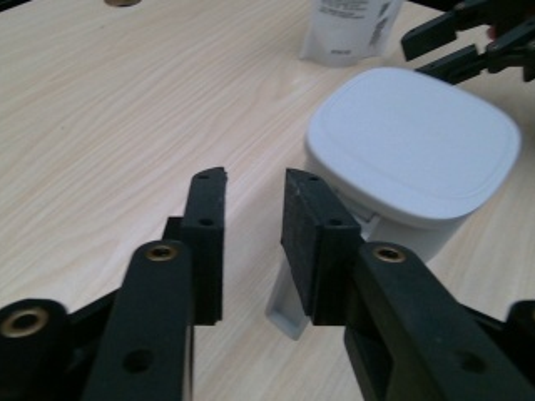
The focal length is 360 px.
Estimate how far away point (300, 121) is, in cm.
32.9
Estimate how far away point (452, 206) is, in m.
0.123
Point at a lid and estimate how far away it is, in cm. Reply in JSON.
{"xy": [413, 142], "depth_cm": 14.2}
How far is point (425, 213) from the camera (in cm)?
12.1
